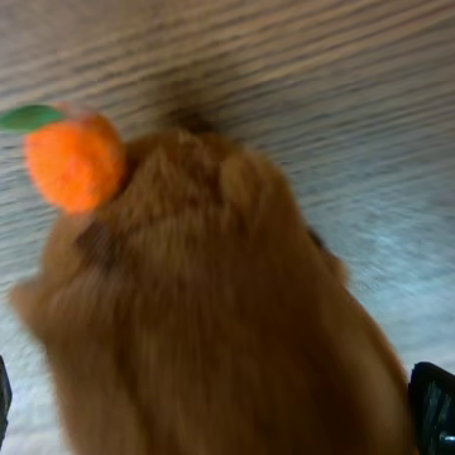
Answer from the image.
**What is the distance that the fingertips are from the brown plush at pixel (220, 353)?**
Approximately 2.2 cm

